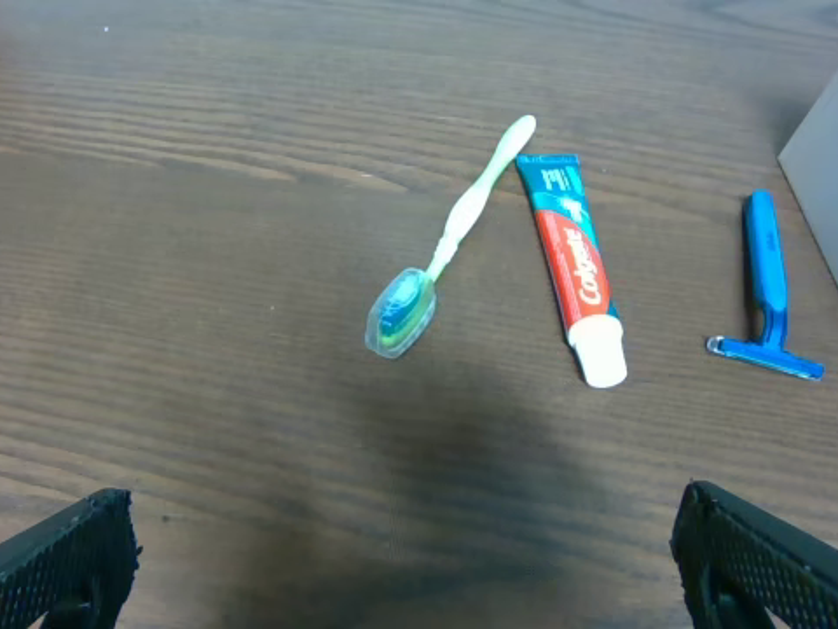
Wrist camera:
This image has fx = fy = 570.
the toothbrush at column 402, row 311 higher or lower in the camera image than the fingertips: Higher
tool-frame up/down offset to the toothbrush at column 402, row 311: Down: 1.2 inches
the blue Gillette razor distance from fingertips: 8.2 inches
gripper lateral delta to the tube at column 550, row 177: Right: 3.2 inches
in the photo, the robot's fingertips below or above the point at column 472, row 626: Above
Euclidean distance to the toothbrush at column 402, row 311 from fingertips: 5.6 inches
